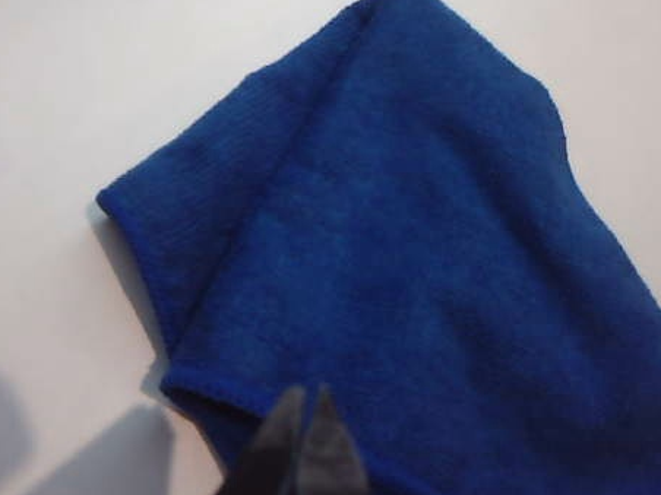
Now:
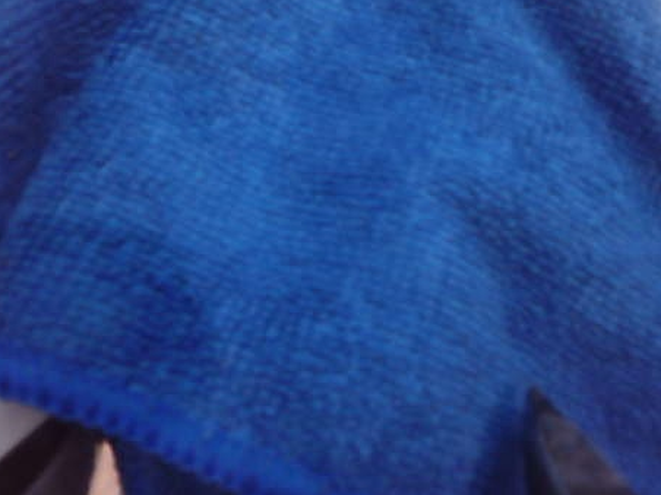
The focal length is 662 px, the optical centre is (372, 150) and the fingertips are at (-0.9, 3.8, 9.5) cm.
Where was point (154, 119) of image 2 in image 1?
[278, 253]
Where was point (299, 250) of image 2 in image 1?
[352, 329]
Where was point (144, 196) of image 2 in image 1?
[275, 296]
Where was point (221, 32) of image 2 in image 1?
[310, 204]
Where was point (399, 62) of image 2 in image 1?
[407, 221]
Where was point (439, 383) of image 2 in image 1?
[431, 404]
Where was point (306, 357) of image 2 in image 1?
[359, 387]
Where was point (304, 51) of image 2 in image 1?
[354, 215]
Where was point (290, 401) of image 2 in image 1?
[352, 410]
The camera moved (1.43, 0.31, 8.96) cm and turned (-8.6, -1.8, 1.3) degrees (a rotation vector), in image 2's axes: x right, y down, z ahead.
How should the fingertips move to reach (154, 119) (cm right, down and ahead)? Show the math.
Match in image 1: (278, 253)
Lens distortion: small
Corrected for the turn = (278, 253) rotated by (8.6, 1.8, -1.3) degrees = (301, 154)
Parallax in x = 301 − 154 = 147 px
Pixels from centre = 301 − 372 = -71 px
Depth = (focal length × move right − pixels from centre × move ahead) / parallax = (662 × 1.43 − (-71) × 8.96) / 147 = (946.66 − (-636.16)) / 147 = 1582.82 / 147 = 10.8 cm
Right of the camera = (x − centre x) × depth / focal length = (154 − 372) × 10.8 / 662 = -3.6 cm
Down from the camera = (y − centre y) × depth / focal length = (119 − 150) × 10.8 / 662 = -0.5 cm
From the fingertips = (right, down, depth) − fingertips = (-3.6, -0.5, 10.8) − (-0.9, 3.8, 9.5) = (-2.7, -4.3, 1.3) cm
Is that point where the fingertips would close? no
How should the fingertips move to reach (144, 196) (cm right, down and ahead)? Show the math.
Match in image 1: (275, 296)
Lens distortion: small
Corrected for the turn = (275, 296) rotated by (8.6, 1.8, -1.3) degrees = (300, 196)
Parallax in x = 300 − 144 = 156 px
Pixels from centre = 300 − 372 = -72 px
Depth = (focal length × move right − pixels from centre × move ahead) / parallax = (662 × 1.43 − (-72) × 8.96) / 156 = (946.66 − (-645.12)) / 156 = 1591.78 / 156 = 10.2 cm
Right of the camera = (x − centre x) × depth / focal length = (144 − 372) × 10.2 / 662 = -3.5 cm
Down from the camera = (y − centre y) × depth / focal length = (196 − 150) × 10.2 / 662 = 0.7 cm
From the fingertips = (right, down, depth) − fingertips = (-3.5, 0.7, 10.2) − (-0.9, 3.8, 9.5) = (-2.6, -3.1, 0.7) cm
Is that point where the fingertips would close? no
